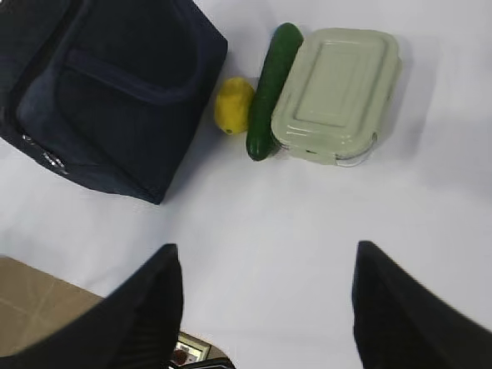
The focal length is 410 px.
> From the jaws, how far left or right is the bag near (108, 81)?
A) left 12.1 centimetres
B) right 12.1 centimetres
A
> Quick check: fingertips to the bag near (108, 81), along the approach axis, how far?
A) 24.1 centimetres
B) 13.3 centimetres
A
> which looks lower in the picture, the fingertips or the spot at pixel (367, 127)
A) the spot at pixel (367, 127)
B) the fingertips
B
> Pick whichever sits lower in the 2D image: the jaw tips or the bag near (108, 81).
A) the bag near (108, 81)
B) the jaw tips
B
